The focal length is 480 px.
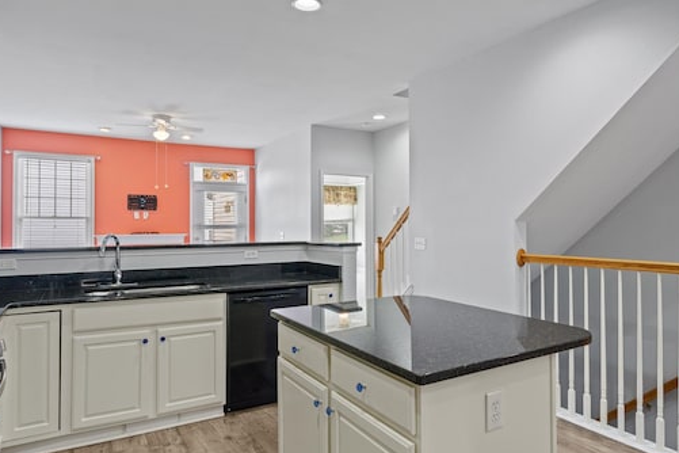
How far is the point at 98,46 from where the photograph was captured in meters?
3.61

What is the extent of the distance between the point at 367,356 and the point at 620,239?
333cm

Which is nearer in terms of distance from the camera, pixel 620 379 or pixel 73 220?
pixel 620 379

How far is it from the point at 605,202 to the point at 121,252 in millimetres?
3655

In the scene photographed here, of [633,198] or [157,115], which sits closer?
[633,198]

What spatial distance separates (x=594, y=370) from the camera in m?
4.40

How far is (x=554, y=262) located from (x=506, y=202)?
525 millimetres

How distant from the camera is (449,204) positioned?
378cm

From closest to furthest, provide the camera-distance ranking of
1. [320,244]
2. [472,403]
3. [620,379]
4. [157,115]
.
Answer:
[472,403], [620,379], [320,244], [157,115]

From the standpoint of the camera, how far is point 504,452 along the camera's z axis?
1.53 metres

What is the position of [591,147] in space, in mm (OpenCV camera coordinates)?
(1506, -473, 2775)

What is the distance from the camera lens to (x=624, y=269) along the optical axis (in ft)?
8.72

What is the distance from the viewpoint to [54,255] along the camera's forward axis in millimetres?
3364

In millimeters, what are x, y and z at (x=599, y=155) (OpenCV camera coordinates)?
(1635, -447, 2915)

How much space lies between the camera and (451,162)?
12.3ft

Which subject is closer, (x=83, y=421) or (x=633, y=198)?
(x=83, y=421)

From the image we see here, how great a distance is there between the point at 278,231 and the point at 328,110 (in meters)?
2.43

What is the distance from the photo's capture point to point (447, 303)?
2399 millimetres

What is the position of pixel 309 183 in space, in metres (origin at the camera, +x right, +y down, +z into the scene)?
(-0.37, -0.54, 6.18)

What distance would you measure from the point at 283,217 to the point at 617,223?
443 cm

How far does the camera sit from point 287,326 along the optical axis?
7.17ft

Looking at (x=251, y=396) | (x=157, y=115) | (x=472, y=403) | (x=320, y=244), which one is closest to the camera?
(x=472, y=403)

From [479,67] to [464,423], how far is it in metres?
2.81
